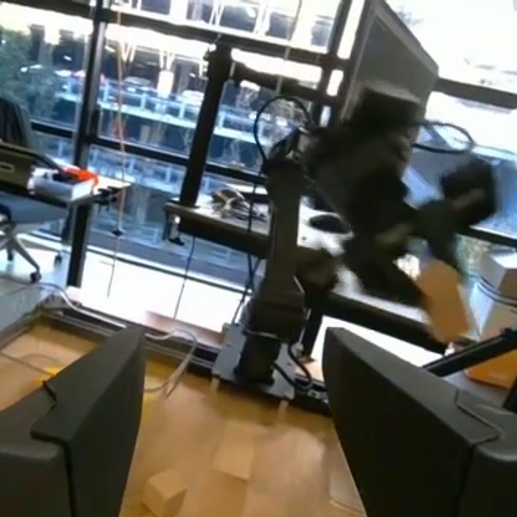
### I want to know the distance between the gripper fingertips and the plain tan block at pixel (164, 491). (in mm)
422 millimetres.

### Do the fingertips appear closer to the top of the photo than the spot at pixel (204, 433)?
Yes.

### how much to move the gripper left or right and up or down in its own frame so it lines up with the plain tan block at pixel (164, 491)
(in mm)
37 millimetres to the left; 317 millimetres down.

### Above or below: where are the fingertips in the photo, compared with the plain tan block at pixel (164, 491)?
Above.

